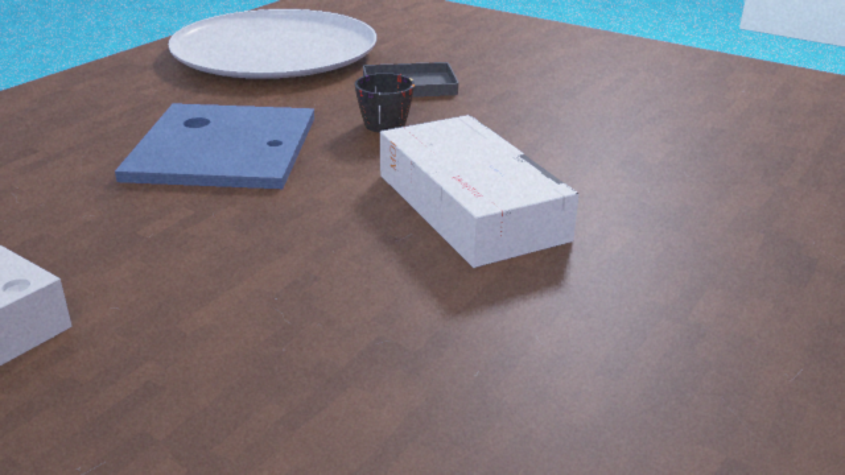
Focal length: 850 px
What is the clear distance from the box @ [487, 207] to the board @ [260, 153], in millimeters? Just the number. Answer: 84
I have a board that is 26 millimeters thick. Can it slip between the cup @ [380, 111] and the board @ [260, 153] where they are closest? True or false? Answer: True
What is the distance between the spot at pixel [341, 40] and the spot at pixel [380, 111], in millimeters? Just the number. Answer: 309
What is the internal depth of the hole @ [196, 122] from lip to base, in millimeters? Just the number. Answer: 8
